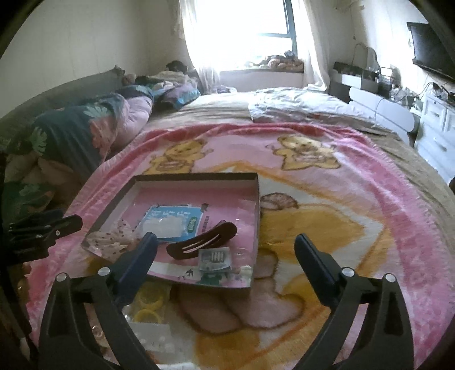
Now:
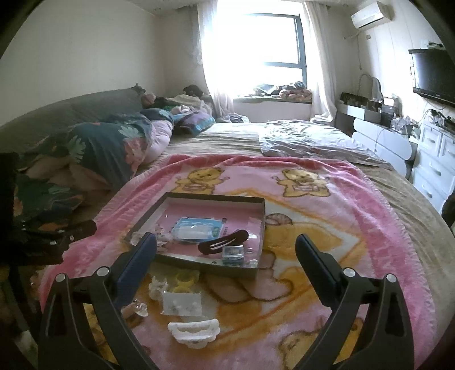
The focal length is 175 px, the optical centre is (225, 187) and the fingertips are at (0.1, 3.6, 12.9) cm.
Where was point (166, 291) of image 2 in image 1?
[127, 316]
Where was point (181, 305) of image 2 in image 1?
[145, 339]
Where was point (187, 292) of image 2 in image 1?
[152, 320]
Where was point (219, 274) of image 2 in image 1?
[197, 291]
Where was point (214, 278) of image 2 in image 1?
[191, 296]
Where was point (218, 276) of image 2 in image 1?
[197, 293]
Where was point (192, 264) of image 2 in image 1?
[157, 279]
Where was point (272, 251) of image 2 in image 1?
[273, 251]
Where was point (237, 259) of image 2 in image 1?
[221, 269]
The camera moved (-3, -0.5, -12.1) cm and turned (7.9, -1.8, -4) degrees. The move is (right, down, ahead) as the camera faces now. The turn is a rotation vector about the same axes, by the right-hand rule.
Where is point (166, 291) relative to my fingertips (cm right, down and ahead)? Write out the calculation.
In image 1: (127, 316)
Lens distortion: too large to triangulate
Depth ≈ 25.1 cm
Right of the camera ≈ -10.3 cm
Down from the camera ≈ 18.1 cm
From the fingertips = (right, down, depth) - fingertips = (-10.3, 18.1, 25.1) - (0.1, 3.6, 12.9) = (-10.4, 14.5, 12.2) cm
If I closed now, would that point be between the fingertips? no
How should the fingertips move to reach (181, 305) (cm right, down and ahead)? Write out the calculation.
In image 1: (145, 339)
Lens distortion: too large to triangulate
Depth ≈ 22.6 cm
Right of the camera ≈ -7.1 cm
Down from the camera ≈ 19.0 cm
From the fingertips = (right, down, depth) - fingertips = (-7.1, 19.0, 22.6) - (0.1, 3.6, 12.9) = (-7.2, 15.4, 9.7) cm
If I closed now, would that point be between the fingertips? no
